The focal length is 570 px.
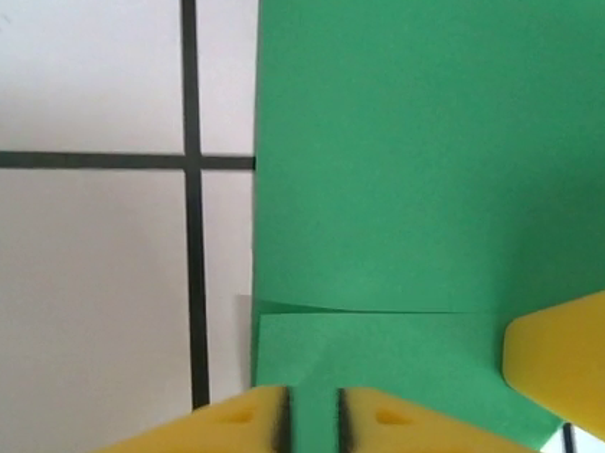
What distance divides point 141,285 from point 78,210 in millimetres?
21

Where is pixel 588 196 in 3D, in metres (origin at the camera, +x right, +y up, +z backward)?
(0.086, 0.009, -0.170)

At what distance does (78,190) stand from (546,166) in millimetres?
128

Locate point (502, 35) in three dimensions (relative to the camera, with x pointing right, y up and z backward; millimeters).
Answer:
(60, 57, -168)

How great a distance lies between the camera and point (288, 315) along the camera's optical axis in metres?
0.136

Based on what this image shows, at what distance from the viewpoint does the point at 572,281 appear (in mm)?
163

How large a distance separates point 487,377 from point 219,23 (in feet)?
0.373

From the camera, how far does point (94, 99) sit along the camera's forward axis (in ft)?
0.421

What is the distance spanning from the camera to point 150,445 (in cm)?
7.3

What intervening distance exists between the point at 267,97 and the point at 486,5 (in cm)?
7.7

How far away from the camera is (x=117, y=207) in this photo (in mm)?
127

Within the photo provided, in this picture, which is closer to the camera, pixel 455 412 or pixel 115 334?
pixel 115 334

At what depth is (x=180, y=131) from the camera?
13.4 centimetres

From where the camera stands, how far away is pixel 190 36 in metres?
0.137

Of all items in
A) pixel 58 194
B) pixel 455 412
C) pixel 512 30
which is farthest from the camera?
pixel 512 30

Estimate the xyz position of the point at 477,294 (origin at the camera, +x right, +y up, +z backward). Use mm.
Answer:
(47, -18, -153)

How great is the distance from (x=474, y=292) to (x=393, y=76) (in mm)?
62

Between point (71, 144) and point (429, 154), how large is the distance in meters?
0.090

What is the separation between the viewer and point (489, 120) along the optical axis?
162 mm

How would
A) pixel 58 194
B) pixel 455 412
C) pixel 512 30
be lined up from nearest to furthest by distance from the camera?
1. pixel 58 194
2. pixel 455 412
3. pixel 512 30

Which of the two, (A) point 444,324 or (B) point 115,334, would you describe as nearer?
(B) point 115,334

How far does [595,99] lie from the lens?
176 mm

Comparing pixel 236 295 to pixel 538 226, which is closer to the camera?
pixel 236 295
